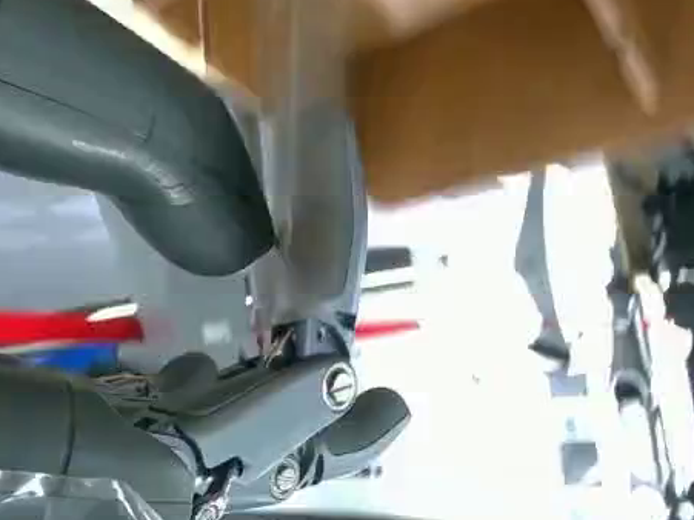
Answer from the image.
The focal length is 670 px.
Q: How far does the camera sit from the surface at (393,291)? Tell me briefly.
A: The depth of the surface at (393,291) is 569.6 cm.
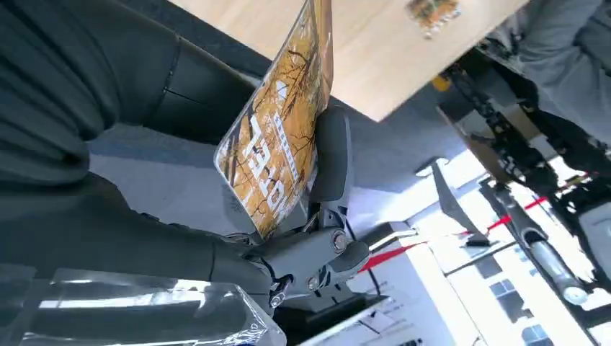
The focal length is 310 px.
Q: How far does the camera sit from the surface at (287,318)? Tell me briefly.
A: The depth of the surface at (287,318) is 89.0 cm.
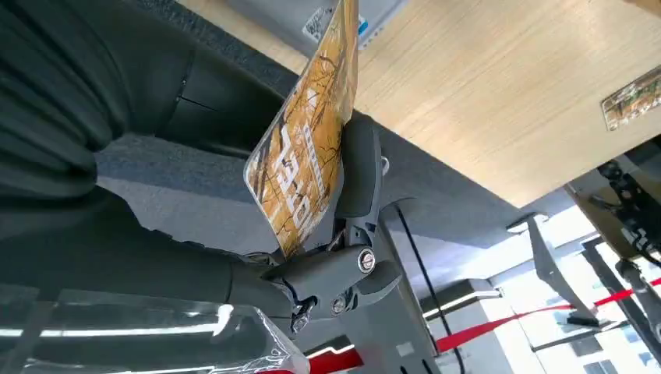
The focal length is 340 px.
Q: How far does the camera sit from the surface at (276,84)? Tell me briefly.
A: The depth of the surface at (276,84) is 115.7 cm.
